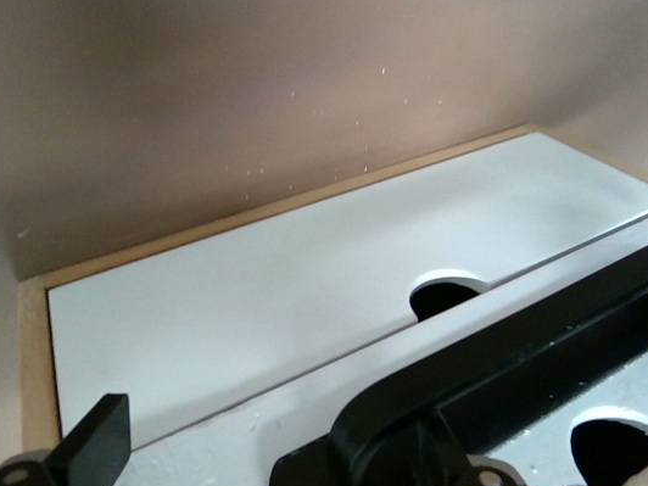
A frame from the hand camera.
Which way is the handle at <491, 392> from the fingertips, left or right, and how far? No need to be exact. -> 7 centimeters to the right.
